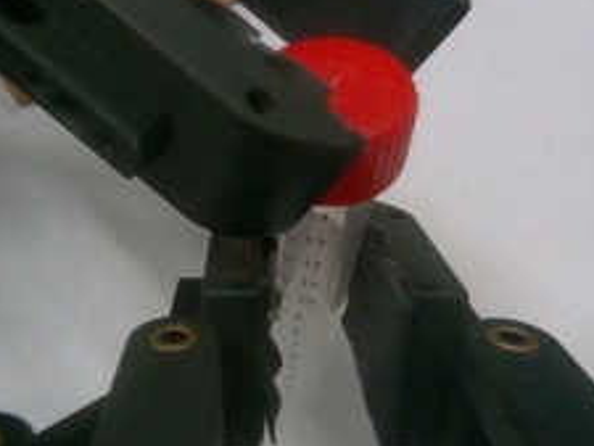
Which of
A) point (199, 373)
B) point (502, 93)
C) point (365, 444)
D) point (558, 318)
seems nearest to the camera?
point (199, 373)

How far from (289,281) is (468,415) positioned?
33 millimetres

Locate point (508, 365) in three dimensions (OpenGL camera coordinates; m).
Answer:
(0.024, -0.017, -0.069)

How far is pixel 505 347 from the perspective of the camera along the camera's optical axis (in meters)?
0.072

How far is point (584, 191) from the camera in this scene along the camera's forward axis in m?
0.263

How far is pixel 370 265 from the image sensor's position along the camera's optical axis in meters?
0.090

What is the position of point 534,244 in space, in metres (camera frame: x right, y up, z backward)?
(0.098, -0.009, -0.246)

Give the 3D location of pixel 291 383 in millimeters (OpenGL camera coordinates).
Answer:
(-1, -34, -123)

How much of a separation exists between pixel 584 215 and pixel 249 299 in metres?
0.221

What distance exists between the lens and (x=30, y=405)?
19.5 cm

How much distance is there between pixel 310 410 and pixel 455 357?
0.434 feet

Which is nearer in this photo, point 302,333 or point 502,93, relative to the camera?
point 302,333

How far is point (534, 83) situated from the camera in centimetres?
30.6

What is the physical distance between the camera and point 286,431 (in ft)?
0.640

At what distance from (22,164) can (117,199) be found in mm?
53

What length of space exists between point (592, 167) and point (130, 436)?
0.268 m

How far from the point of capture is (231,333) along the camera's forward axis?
77mm

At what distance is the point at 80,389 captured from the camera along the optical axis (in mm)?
199

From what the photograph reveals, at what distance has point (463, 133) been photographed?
28.3cm

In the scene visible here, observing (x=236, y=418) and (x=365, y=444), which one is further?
(x=365, y=444)

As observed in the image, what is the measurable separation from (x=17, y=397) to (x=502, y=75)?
10.77 inches

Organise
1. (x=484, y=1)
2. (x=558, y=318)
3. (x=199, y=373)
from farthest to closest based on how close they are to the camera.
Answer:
1. (x=484, y=1)
2. (x=558, y=318)
3. (x=199, y=373)

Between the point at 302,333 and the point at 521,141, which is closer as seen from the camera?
the point at 302,333
